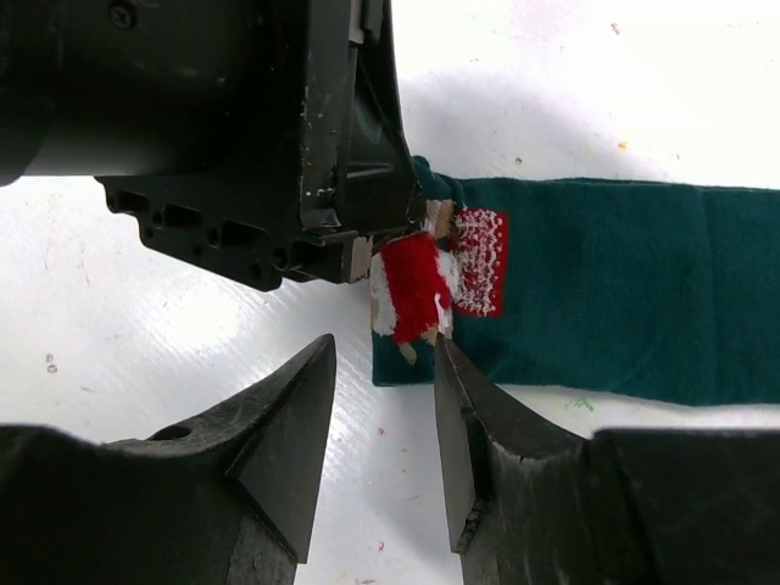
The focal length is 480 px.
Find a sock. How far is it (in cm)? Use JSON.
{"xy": [622, 287], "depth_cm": 17.9}
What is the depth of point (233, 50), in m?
0.077
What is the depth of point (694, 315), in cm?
17.7
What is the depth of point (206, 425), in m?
0.081
